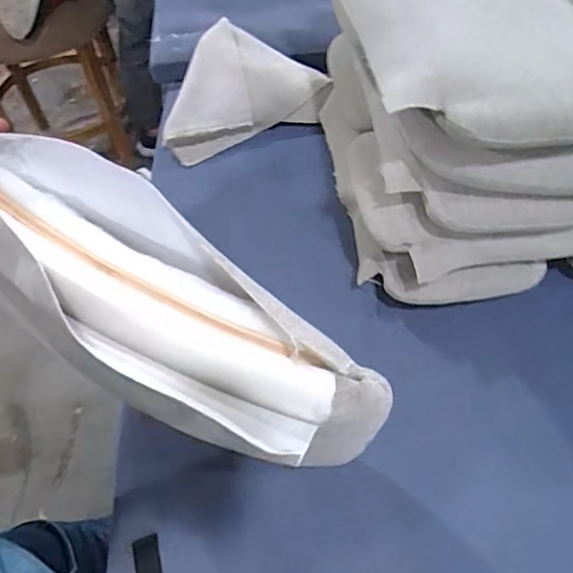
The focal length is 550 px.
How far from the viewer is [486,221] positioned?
49.9 centimetres

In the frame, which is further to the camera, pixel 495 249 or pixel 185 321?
pixel 495 249

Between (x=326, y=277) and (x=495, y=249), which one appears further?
(x=326, y=277)

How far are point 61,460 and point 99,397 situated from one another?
0.533 ft

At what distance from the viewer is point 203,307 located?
422 mm

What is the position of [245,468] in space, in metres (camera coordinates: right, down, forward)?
(-0.039, 0.177, 0.555)

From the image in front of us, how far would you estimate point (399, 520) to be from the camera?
50.9cm

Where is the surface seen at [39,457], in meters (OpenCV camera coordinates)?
(-0.568, 0.394, 1.353)

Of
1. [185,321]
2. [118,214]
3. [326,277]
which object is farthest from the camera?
[326,277]

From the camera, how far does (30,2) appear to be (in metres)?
1.333

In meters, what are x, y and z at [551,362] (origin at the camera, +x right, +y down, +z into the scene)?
(0.289, 0.082, 0.588)

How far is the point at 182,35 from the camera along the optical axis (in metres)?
0.921

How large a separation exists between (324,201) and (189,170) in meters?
0.211

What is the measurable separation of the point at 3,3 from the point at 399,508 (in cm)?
146.5

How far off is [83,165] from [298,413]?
25.4cm

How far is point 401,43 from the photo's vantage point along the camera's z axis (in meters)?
0.479

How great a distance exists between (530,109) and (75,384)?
1.328 m

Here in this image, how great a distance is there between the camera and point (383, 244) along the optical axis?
0.557 meters

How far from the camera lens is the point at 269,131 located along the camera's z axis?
2.665ft

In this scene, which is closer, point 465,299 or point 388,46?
point 388,46

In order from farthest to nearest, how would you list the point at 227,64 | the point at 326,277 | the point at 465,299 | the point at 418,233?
the point at 227,64
the point at 326,277
the point at 465,299
the point at 418,233

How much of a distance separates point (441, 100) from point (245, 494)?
39.9 centimetres

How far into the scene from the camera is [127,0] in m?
1.359
